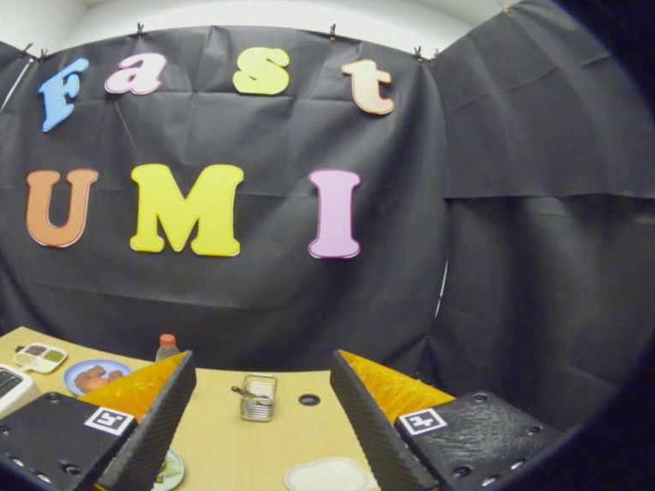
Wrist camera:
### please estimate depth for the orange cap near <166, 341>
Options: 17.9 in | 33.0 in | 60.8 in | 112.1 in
17.9 in

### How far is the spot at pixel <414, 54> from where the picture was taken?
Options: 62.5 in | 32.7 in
32.7 in

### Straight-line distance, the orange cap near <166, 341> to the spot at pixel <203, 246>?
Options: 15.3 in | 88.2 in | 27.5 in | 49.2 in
15.3 in

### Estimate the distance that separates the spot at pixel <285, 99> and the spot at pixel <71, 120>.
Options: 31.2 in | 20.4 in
31.2 in

